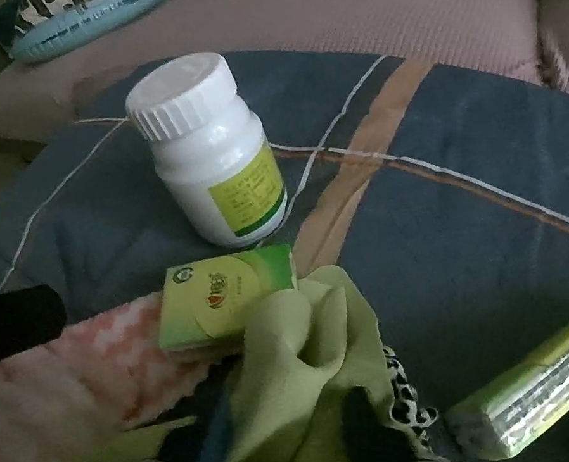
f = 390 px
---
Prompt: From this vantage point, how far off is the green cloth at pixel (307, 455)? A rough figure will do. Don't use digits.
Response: nine centimetres

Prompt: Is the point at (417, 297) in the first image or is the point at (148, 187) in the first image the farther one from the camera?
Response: the point at (148, 187) in the first image

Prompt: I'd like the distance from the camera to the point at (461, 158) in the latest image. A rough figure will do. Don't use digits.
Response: twenty-one centimetres

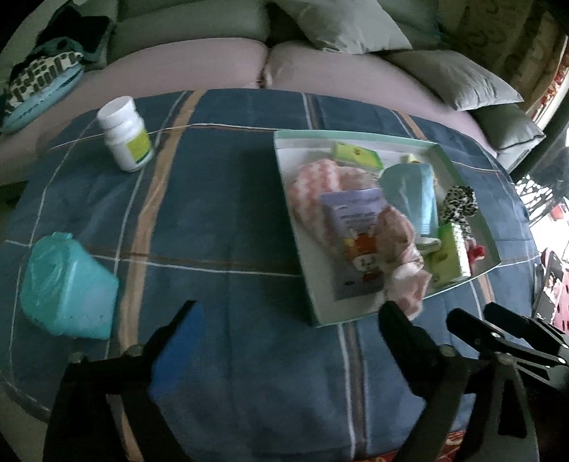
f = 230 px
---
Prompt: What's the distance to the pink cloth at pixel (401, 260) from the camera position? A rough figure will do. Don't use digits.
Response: seventeen centimetres

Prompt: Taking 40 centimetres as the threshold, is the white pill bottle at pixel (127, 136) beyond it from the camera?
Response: no

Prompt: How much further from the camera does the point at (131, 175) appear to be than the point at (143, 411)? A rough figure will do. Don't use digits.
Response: twenty-one centimetres

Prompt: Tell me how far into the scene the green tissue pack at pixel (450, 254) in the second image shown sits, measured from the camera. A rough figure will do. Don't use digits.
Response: twenty centimetres

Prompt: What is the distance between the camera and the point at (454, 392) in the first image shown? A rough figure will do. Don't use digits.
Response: fourteen centimetres

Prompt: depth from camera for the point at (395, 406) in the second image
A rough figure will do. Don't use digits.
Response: fifteen centimetres

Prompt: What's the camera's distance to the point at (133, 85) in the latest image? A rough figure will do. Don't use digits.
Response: forty-one centimetres

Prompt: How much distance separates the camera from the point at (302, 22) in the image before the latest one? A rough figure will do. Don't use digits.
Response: forty-three centimetres

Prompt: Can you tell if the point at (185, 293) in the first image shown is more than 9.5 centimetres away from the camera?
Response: yes

